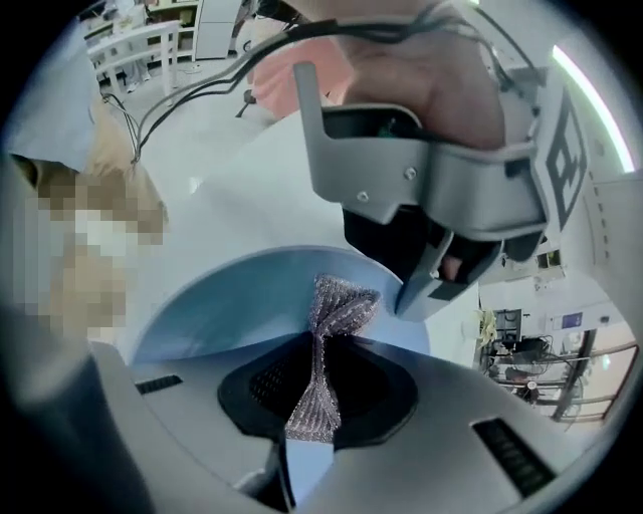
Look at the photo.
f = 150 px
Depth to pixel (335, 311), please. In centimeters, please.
Roughly 8.9 cm.
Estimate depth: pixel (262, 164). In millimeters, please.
It's about 127 mm away.
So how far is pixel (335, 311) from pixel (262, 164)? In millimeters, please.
approx 145 mm
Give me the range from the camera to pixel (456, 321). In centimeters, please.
The depth is 24.9 cm.
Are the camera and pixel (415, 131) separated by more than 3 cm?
yes
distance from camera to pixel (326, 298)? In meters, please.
0.096 m, roughly.
